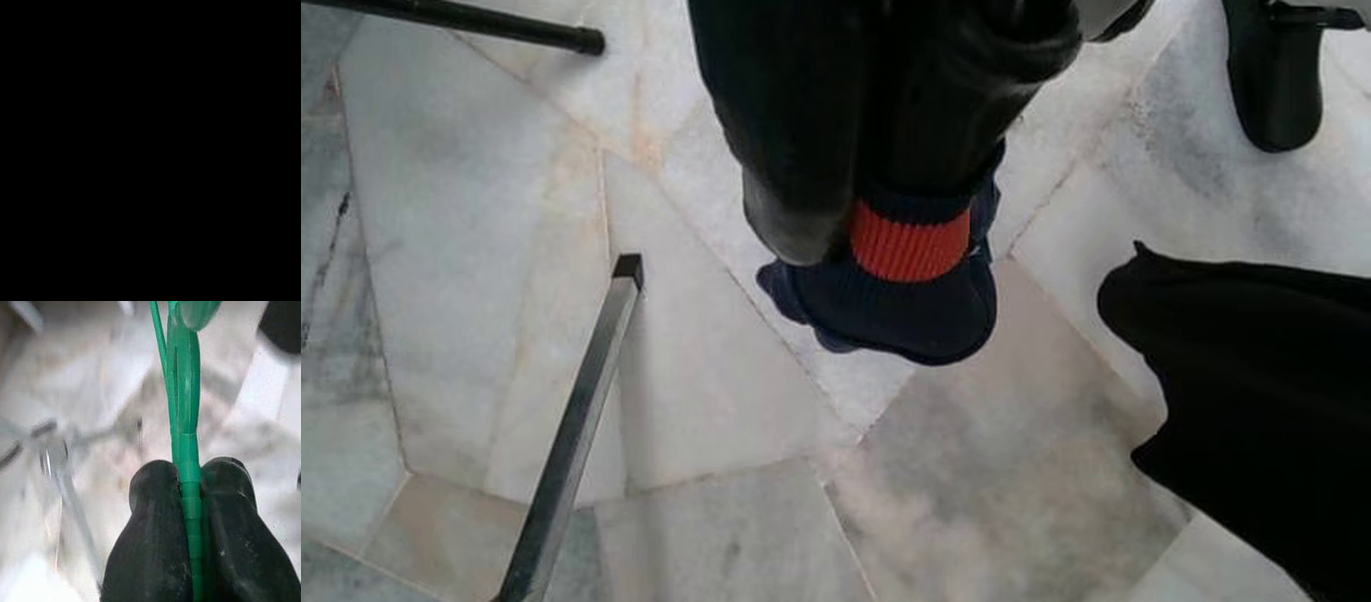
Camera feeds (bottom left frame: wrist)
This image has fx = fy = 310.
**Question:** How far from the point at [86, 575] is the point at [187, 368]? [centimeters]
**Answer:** approx. 74.8 cm

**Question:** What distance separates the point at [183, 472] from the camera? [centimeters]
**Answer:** approx. 8.7 cm

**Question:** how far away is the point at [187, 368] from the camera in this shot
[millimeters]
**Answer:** approx. 92 mm

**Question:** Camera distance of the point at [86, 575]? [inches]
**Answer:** approx. 29.4 in

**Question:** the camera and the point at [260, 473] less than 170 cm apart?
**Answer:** yep

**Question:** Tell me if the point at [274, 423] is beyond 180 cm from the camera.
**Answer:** nope

